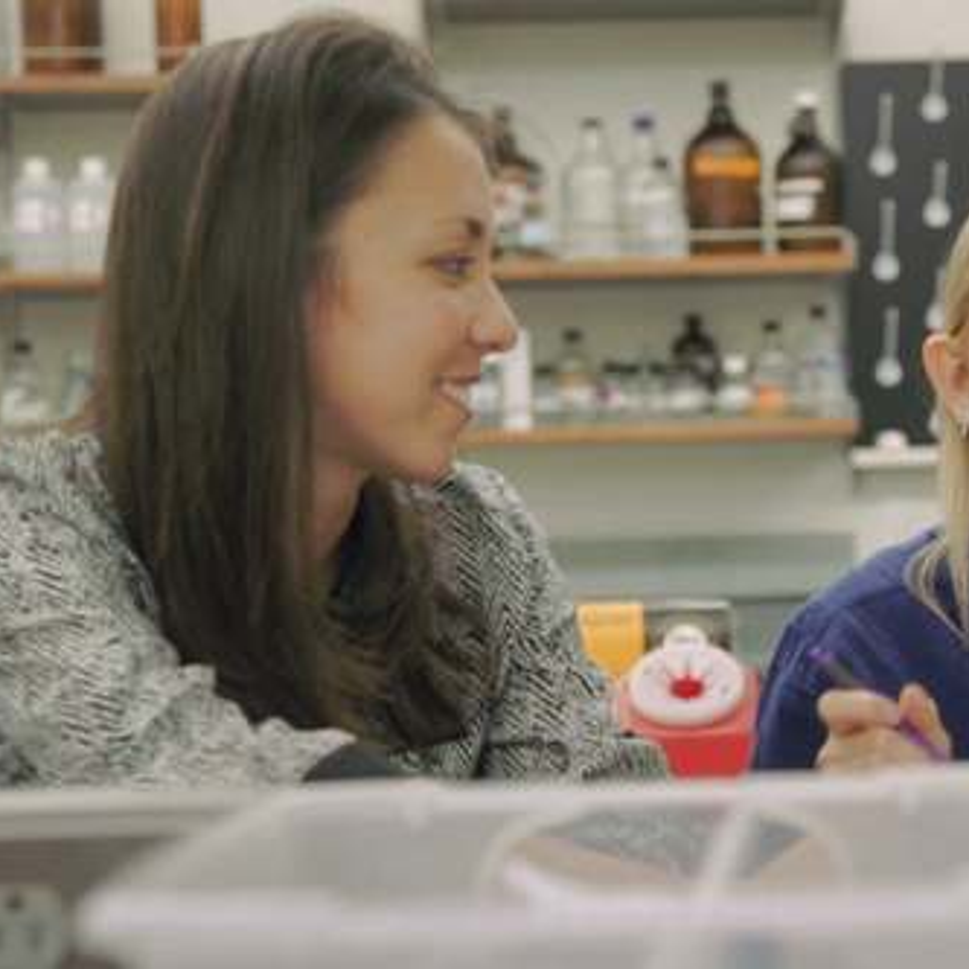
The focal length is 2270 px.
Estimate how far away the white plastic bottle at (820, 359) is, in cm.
412.1
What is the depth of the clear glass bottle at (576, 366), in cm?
406.2
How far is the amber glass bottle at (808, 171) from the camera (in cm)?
410.2
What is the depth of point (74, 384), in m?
4.145
